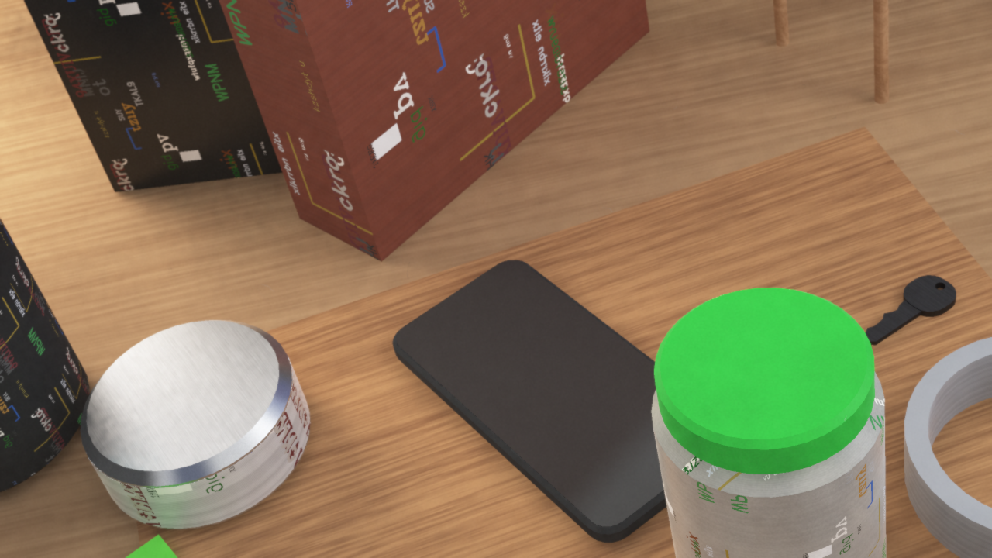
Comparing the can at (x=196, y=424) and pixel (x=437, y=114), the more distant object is pixel (x=437, y=114).
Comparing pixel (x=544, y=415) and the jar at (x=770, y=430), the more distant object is pixel (x=544, y=415).
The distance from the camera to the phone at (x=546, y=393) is 583 millimetres.
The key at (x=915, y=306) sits 587 millimetres from the camera.
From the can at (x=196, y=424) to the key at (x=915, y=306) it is 281 millimetres.
